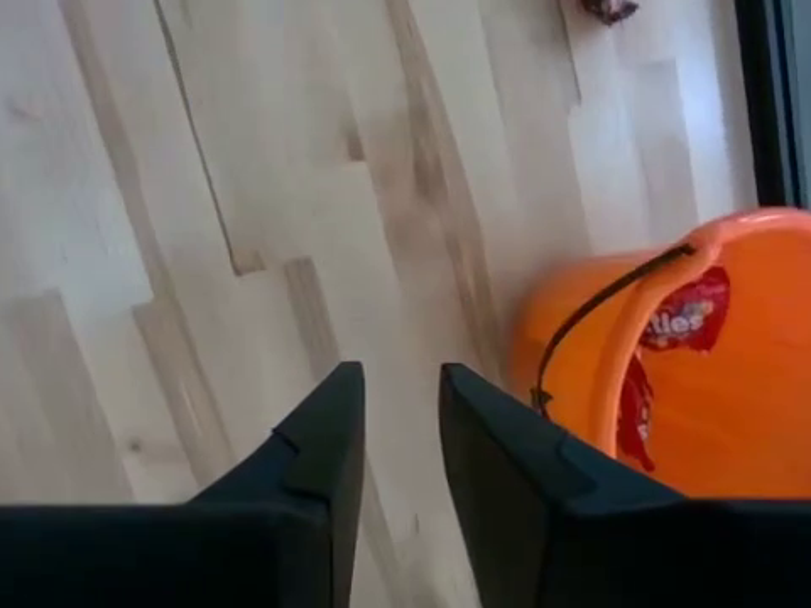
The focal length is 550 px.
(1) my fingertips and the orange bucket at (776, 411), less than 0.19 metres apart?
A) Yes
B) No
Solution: B) No
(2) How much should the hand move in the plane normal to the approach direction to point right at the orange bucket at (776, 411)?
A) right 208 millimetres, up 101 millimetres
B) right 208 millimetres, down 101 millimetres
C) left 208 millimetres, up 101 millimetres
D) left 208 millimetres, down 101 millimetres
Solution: B) right 208 millimetres, down 101 millimetres
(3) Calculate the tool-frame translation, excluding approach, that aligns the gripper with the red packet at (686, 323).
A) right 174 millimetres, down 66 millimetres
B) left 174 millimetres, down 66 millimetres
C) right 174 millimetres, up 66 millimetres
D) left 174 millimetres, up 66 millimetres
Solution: A) right 174 millimetres, down 66 millimetres
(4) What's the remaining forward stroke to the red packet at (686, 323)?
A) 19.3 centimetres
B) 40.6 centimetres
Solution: A) 19.3 centimetres
